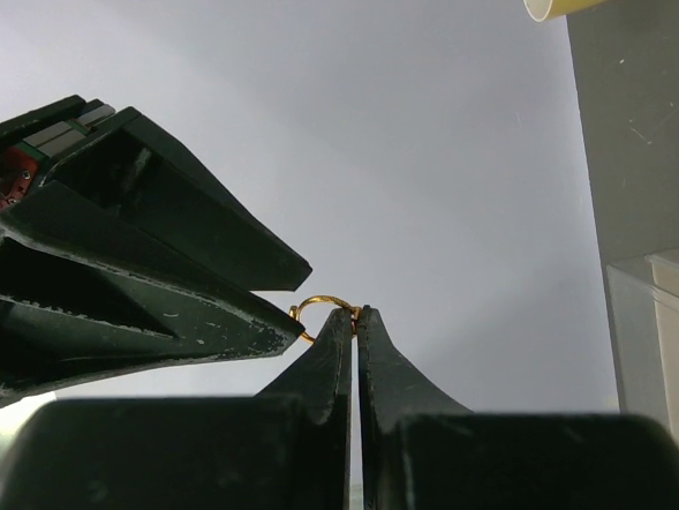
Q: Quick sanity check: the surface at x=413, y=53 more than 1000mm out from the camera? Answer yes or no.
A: No
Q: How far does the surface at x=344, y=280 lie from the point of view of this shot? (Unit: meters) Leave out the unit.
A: 0.711
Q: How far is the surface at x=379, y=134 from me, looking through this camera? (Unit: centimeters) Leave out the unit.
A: 64.9
